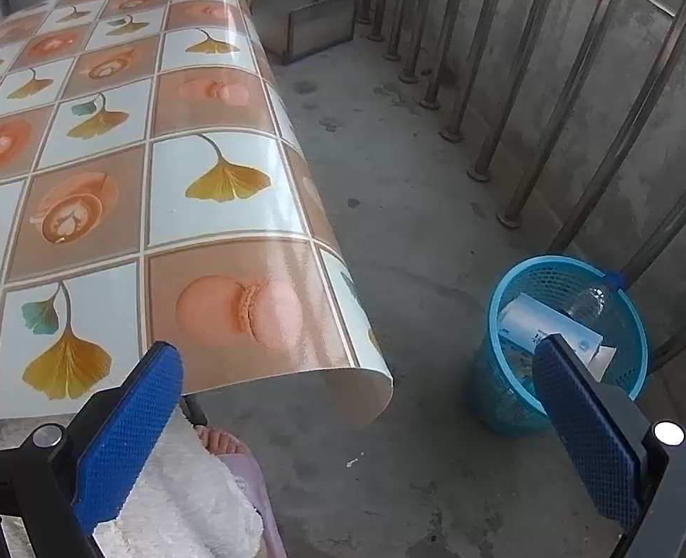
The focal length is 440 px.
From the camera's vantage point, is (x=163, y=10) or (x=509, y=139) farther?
(x=509, y=139)

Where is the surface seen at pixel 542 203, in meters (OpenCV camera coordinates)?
(0.482, -0.174, 0.961)

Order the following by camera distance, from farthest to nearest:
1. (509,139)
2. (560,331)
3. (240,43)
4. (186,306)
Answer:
(509,139), (560,331), (240,43), (186,306)

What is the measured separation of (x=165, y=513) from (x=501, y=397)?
1.488 ft

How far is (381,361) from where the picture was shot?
8.81 inches

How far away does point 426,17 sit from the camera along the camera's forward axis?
1.063 metres

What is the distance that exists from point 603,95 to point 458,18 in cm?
45.9

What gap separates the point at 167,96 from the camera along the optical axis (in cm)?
30.0

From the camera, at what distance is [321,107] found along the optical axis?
3.626 ft

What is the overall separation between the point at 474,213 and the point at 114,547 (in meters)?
0.905

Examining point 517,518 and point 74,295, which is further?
point 517,518

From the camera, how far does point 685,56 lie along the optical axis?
0.476 m

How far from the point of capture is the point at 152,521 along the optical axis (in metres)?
0.206

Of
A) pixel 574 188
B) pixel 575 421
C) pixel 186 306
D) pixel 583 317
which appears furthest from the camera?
pixel 574 188

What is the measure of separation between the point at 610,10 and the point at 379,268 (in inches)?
24.53

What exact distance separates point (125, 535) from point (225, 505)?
234 millimetres

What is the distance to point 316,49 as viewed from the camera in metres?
1.266

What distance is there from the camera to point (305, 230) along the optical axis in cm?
24.6

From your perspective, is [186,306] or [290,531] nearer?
[186,306]

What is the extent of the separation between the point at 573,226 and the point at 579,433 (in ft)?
2.464

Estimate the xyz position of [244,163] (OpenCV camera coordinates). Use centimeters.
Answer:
(-6.3, -7.2, 26.2)

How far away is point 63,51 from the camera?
354mm

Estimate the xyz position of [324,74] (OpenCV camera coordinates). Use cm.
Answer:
(-5.9, -61.4, 120.9)
